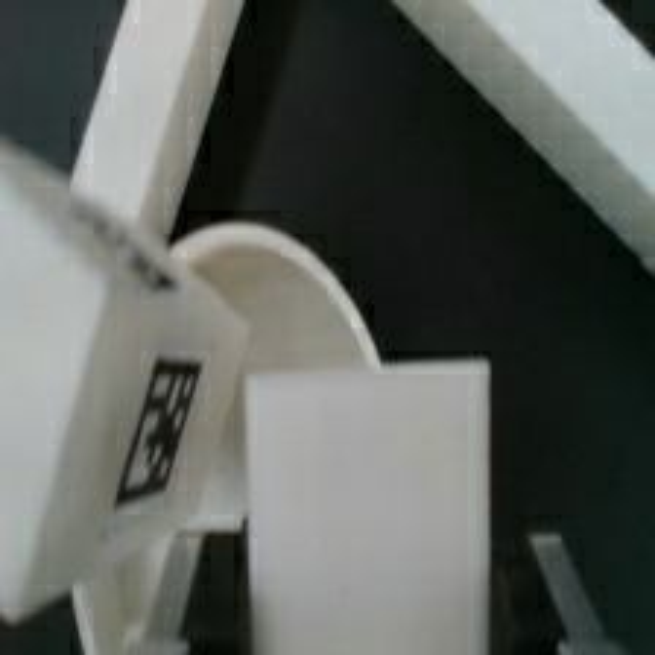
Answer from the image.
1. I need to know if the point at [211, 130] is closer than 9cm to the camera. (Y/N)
N
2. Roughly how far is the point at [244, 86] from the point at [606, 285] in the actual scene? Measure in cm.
13.8cm
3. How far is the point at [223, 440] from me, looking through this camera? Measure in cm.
16.1cm
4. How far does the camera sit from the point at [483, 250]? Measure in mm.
169mm
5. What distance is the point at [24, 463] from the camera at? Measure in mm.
75mm
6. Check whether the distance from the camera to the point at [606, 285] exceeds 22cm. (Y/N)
N
